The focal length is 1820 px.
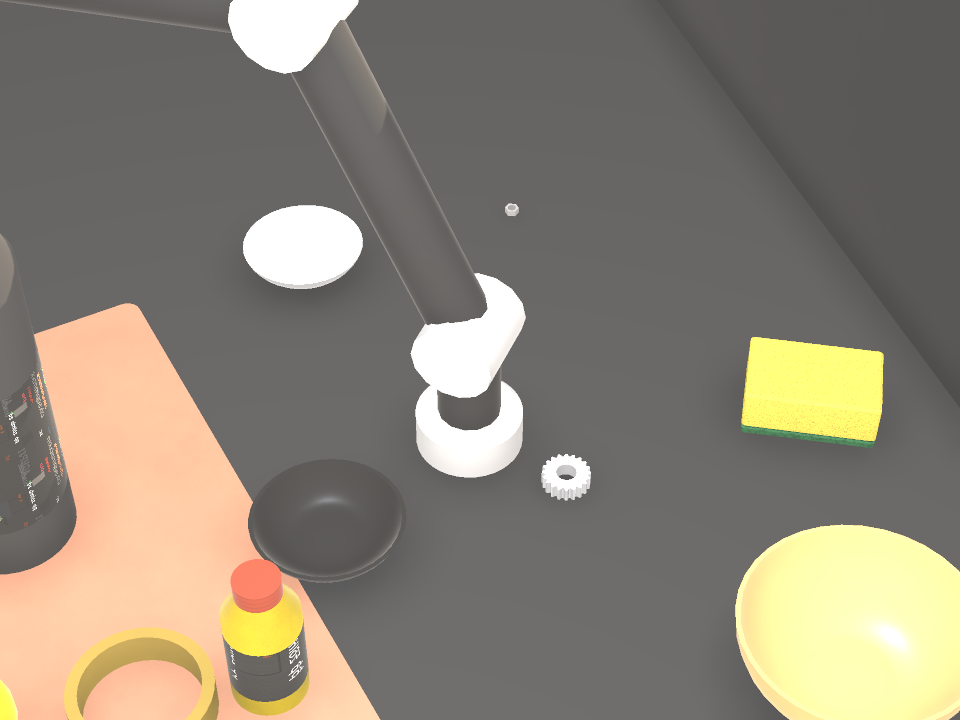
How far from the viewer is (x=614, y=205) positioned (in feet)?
4.828

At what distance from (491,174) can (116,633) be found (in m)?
0.537

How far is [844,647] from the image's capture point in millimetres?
1159

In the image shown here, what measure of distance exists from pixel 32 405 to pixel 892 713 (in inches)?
22.20

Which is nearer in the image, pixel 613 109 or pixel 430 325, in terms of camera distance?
pixel 430 325

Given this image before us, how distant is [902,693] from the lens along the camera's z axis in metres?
1.133

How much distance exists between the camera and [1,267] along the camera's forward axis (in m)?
1.062

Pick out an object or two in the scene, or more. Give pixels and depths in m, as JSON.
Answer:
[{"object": "sponge", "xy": [813, 392], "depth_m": 1.270}, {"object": "gear", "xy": [566, 485], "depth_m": 1.247}]

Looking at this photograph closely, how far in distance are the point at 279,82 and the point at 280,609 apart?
645 millimetres

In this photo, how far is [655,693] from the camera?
3.738 ft

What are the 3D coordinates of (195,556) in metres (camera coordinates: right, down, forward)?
(-0.190, 0.131, 1.216)

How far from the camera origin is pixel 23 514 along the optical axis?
117.3cm

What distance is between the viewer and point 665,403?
1316mm

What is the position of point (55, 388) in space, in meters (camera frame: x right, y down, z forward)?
(-0.309, 0.021, 1.326)

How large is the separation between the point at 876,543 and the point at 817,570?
41 mm

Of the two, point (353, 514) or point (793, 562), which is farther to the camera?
point (353, 514)

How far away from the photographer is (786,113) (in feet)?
4.827

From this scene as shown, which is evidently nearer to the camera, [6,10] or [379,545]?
[379,545]
